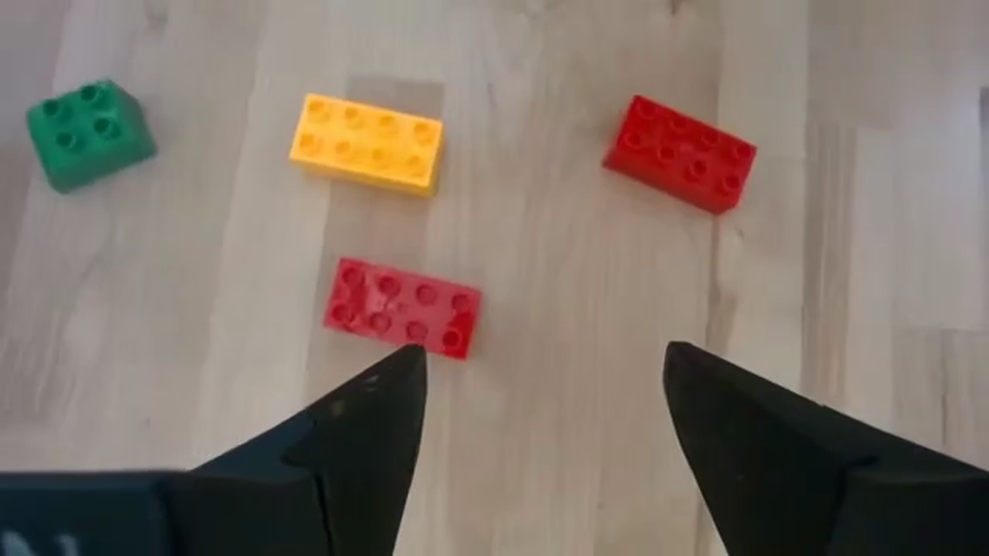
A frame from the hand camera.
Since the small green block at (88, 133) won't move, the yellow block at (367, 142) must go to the left in the image to meet it.
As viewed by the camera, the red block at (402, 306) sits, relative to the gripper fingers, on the left.
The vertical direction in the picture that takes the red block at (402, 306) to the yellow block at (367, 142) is up.
